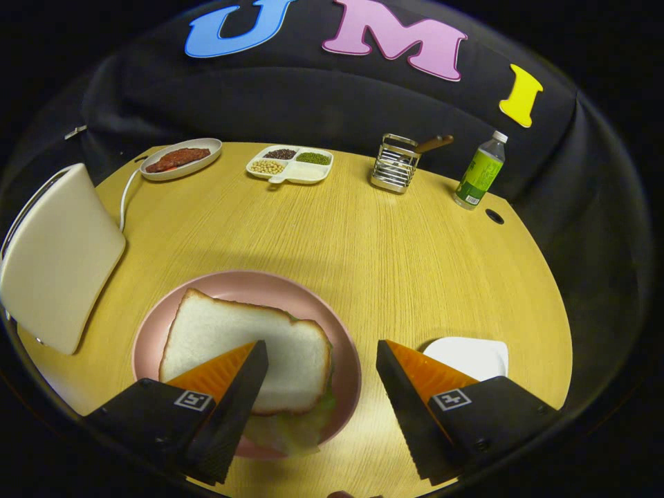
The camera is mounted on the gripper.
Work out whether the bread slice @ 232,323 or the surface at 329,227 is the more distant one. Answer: surface at 329,227
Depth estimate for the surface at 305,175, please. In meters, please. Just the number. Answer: 0.385
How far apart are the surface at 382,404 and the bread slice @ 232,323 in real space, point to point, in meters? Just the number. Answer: 0.159
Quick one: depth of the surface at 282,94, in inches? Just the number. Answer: 16.9
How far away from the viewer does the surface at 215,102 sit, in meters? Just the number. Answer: 0.427
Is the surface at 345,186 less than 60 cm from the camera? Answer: Yes.
